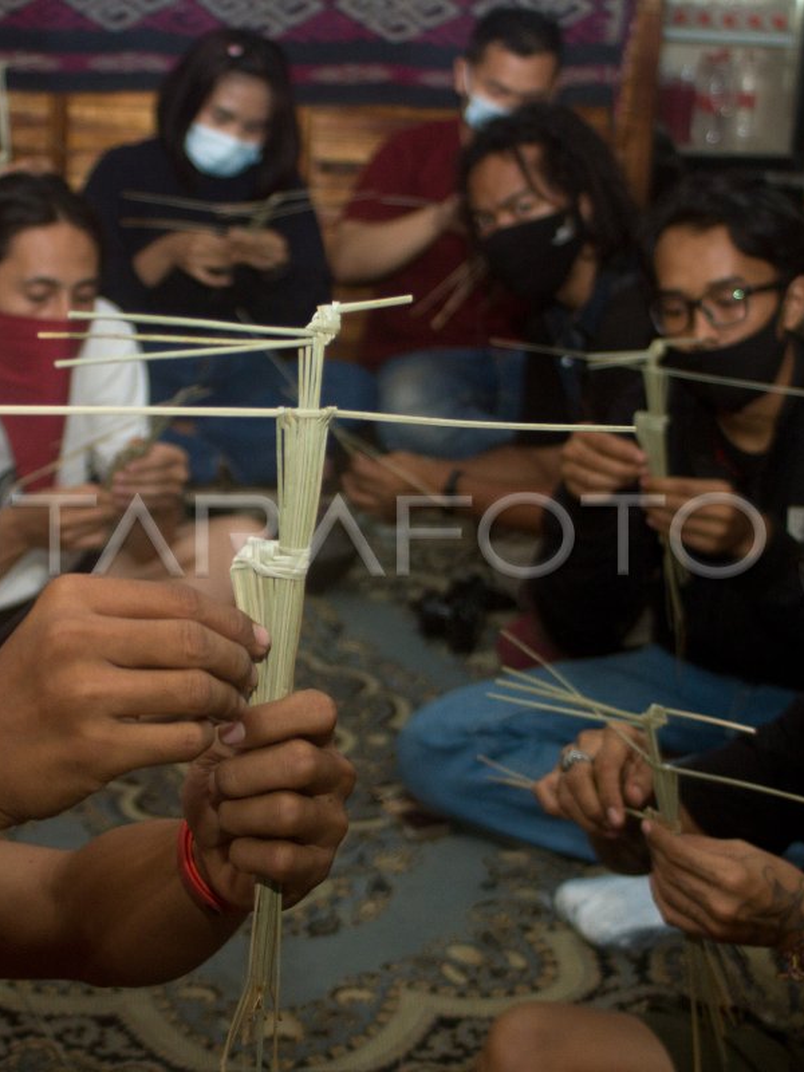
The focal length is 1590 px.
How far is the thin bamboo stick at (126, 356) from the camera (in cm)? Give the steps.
Endpoints: (60, 360), (300, 342)
Real span ≈ 21.3 cm
Span in the image = √((300 − 60)² + (360 − 342)²) = 241 px
Distance from the camera = focal length × real span / span in the image = 1590 × 21.3 / 241 = 140.5 cm
